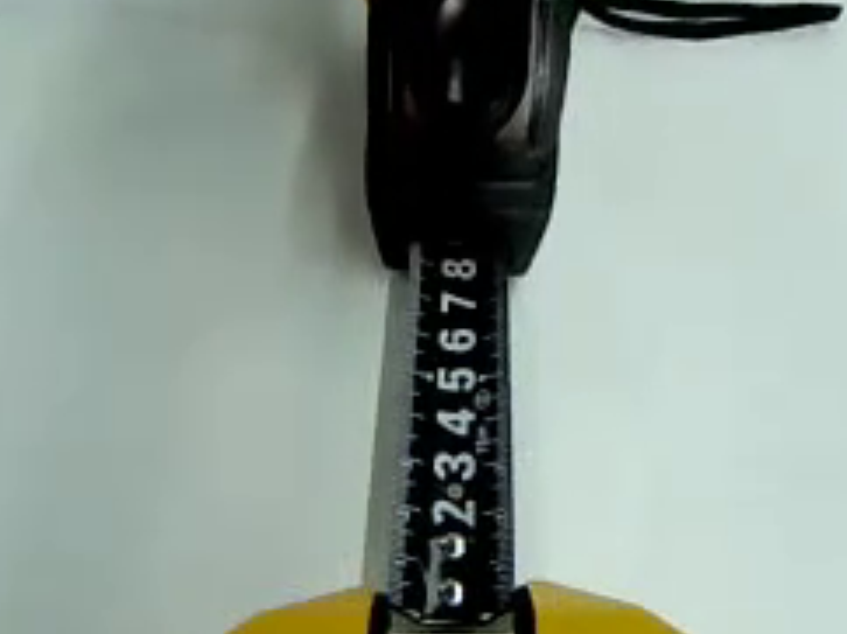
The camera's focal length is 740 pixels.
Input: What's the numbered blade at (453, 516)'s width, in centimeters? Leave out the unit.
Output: 2.1
